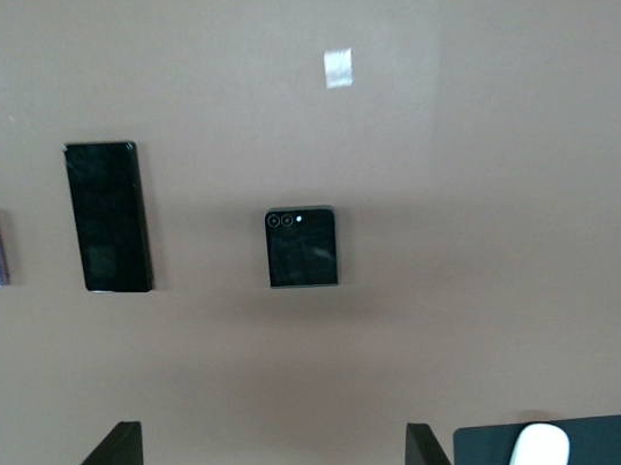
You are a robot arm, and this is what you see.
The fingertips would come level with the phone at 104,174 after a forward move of 30.0 cm.
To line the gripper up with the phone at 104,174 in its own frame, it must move 12.9 cm up.
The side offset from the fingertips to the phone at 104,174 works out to 19.3 cm left.
